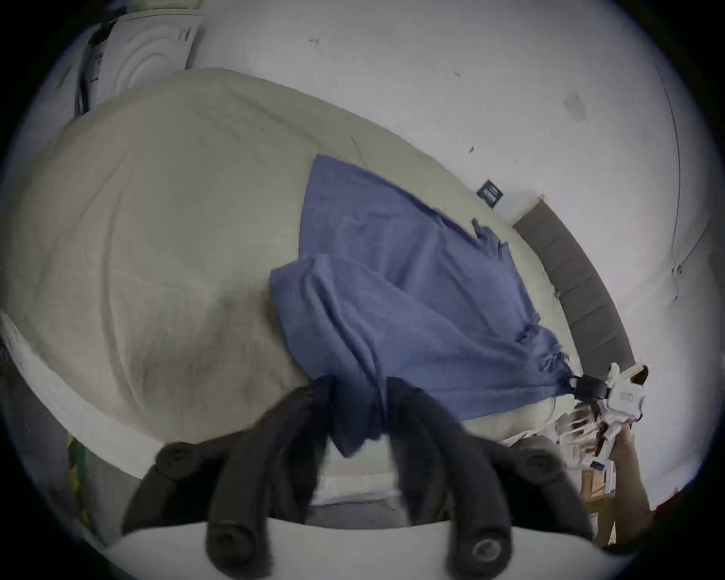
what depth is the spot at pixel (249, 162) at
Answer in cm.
around 20.7 centimeters
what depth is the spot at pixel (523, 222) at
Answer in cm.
around 110.7 centimeters
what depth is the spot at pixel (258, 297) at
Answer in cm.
around 14.5 centimeters
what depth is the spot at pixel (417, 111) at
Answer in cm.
around 77.9 centimeters
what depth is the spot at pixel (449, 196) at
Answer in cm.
around 57.1 centimeters
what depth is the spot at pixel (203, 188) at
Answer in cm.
around 15.6 centimeters
